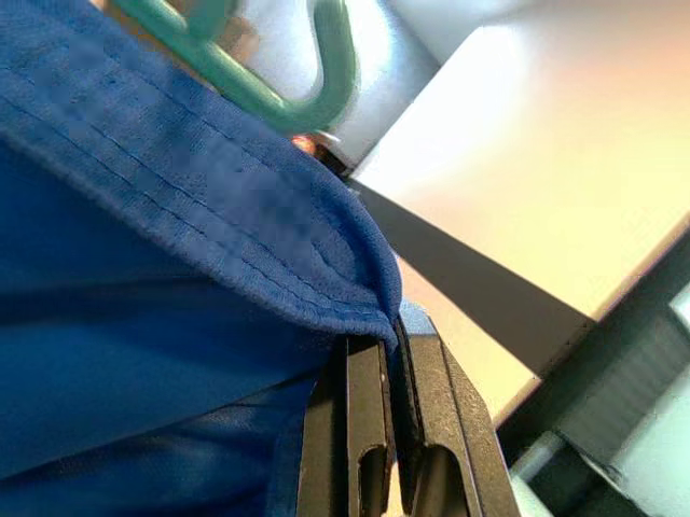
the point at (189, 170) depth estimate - 7.6 cm
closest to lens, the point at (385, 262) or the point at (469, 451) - The point at (469, 451)
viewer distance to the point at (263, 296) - 7.8 cm
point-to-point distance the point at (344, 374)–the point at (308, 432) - 1.2 cm
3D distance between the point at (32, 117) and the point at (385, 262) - 6.4 cm
